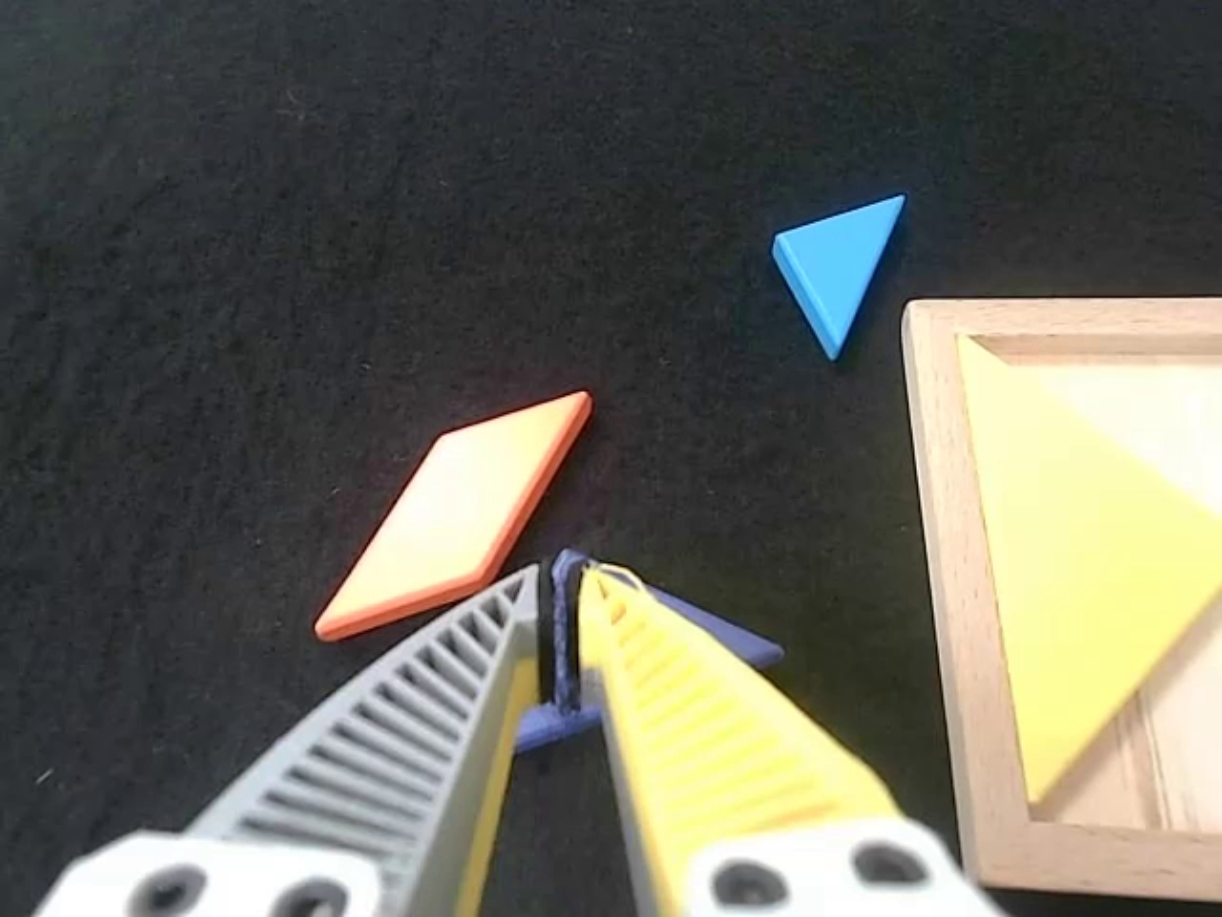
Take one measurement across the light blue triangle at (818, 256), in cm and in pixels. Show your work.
Actual size ≈ 2.5 cm
Opposite edges: (774, 237), (872, 280)
Size in pixels = √((872 − 774)² + (280 − 237)²) = 107 px
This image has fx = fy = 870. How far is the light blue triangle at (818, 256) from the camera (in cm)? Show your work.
Distance = focal length × actual size ÷ size in pixels = 870 × 2.5 ÷ 107 = 20.3 cm
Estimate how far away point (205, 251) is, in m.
0.23
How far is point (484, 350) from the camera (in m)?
0.21
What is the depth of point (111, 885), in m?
0.07
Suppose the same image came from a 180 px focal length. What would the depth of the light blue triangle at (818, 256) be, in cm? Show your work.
Distance = focal length × actual size ÷ size in pixels = 180 × 2.5 ÷ 107 = 4.2 cm
